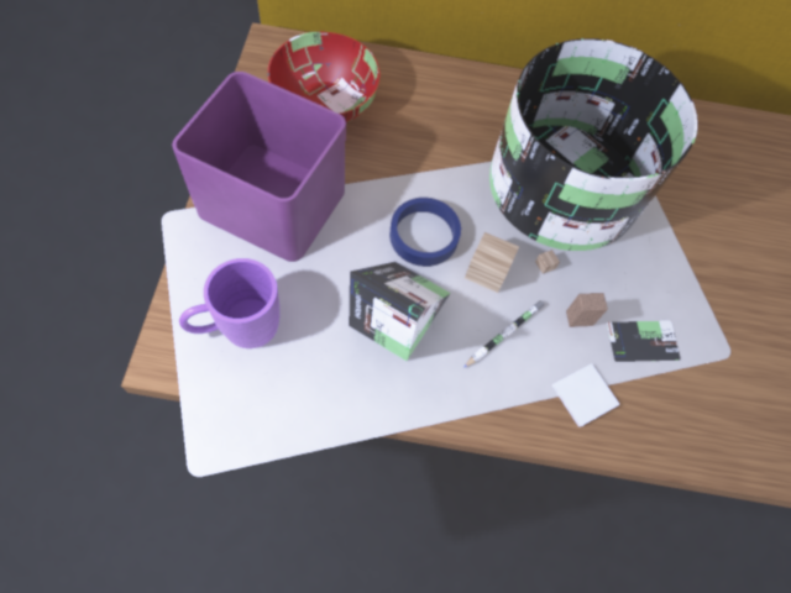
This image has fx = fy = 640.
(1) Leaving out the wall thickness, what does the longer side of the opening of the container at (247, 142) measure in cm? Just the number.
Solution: 15
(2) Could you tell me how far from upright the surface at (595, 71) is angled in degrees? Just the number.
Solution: 0
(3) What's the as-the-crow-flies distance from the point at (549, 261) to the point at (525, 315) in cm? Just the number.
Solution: 8
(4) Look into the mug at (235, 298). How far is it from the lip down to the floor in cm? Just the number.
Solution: 9
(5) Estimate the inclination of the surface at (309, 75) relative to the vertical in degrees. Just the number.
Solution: 47
